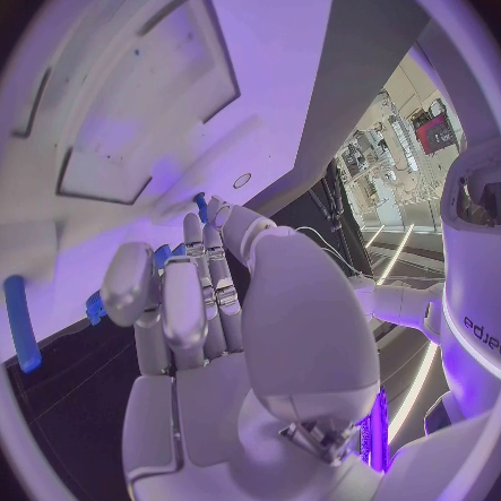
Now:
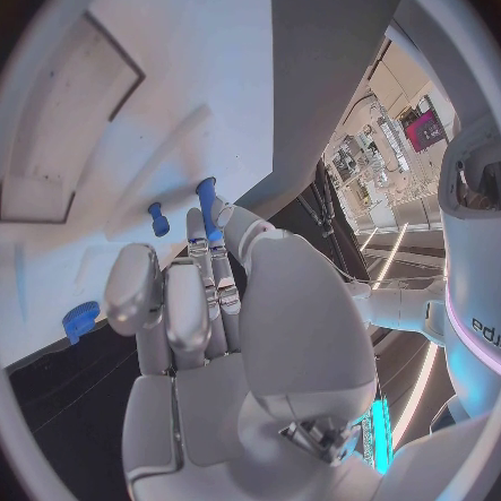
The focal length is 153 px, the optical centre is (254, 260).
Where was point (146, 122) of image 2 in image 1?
[213, 123]
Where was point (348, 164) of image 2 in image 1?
[357, 159]
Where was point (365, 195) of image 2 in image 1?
[373, 191]
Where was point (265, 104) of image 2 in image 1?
[300, 115]
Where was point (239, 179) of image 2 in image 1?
[266, 174]
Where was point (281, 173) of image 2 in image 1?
[300, 169]
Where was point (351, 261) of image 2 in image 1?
[356, 257]
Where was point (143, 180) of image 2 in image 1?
[196, 172]
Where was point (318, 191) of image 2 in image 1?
[328, 186]
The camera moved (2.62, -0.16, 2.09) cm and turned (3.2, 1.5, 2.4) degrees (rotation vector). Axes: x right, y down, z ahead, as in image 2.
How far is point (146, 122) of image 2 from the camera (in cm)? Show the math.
In image 1: (213, 123)
Lens distortion: too large to triangulate
Estimated depth ≈ 5.3 cm
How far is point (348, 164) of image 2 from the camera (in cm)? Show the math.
In image 1: (357, 159)
Lens distortion: too large to triangulate
Estimated depth ≈ 290.7 cm
